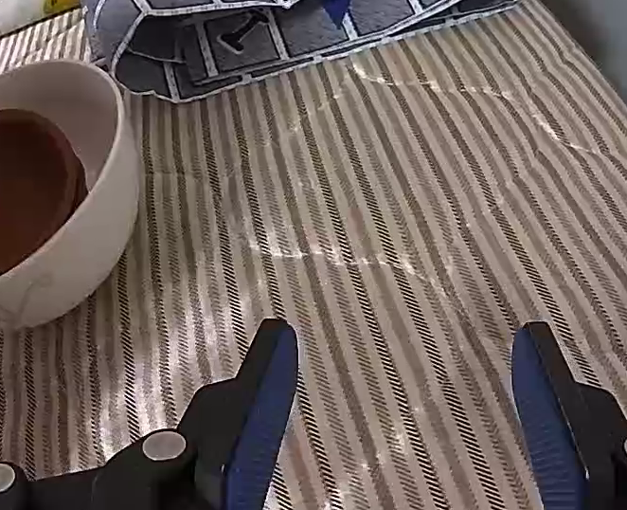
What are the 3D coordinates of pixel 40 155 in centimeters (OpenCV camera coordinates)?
(-11.5, -3.8, 22.2)

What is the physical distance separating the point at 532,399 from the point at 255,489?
0.171 ft

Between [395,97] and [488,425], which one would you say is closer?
[488,425]

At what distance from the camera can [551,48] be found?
28.6 centimetres

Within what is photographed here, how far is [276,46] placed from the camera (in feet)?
0.993

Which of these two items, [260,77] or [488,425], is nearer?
[488,425]

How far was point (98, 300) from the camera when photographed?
0.238 m

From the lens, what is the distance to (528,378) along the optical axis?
4.10 inches

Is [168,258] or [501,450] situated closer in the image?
[501,450]

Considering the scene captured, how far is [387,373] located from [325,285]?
4.4 cm

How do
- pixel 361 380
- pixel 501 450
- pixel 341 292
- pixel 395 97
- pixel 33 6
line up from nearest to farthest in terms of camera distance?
pixel 501 450 → pixel 361 380 → pixel 341 292 → pixel 395 97 → pixel 33 6

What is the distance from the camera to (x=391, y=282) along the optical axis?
22.4 cm

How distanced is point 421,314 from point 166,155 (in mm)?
147

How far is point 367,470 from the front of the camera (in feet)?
0.608

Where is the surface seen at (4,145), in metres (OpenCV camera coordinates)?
(-0.134, -0.042, 0.222)

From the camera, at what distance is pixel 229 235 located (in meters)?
0.247

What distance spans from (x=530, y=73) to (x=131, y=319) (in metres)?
0.227

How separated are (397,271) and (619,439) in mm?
151

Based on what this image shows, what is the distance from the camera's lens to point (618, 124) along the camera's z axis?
25.0cm

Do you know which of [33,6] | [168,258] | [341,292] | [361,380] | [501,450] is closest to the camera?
[501,450]

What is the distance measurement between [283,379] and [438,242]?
13.4 centimetres

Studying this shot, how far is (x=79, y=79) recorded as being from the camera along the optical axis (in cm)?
23.6

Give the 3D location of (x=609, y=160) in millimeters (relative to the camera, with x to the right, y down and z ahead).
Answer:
(135, -42, 241)
